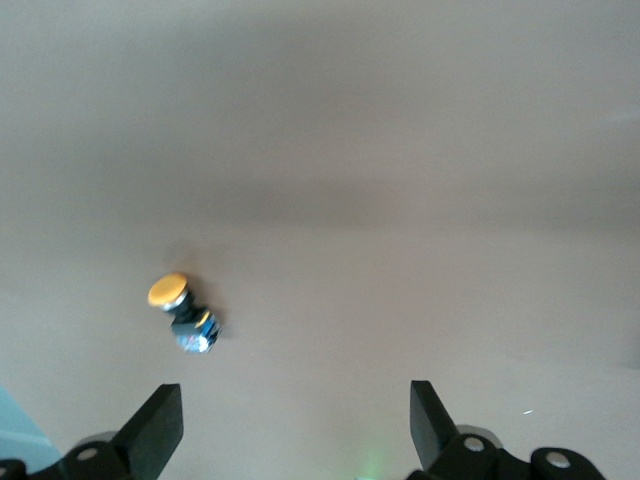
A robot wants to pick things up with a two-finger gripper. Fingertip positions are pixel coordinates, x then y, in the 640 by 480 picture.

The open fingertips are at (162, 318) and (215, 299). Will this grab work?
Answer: Yes

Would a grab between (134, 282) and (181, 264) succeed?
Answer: No

